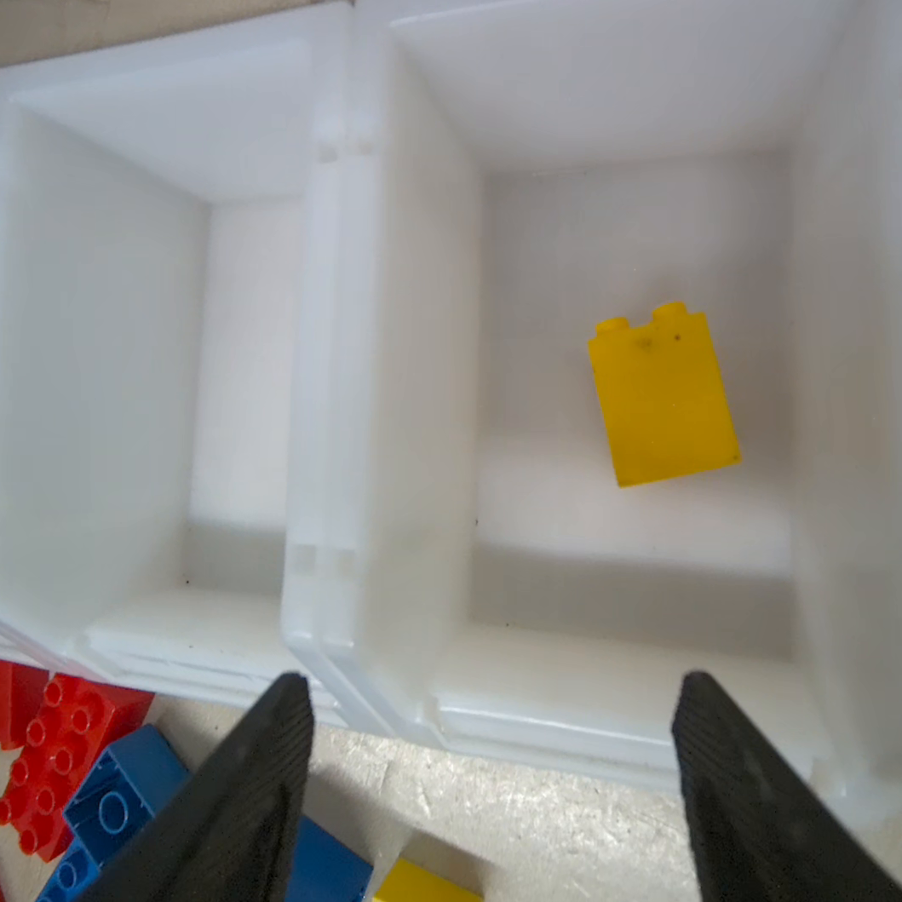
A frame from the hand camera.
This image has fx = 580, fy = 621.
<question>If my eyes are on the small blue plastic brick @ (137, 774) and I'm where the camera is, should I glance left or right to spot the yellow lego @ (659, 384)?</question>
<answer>Right.</answer>
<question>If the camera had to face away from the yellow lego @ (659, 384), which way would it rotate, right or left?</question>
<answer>Left.</answer>
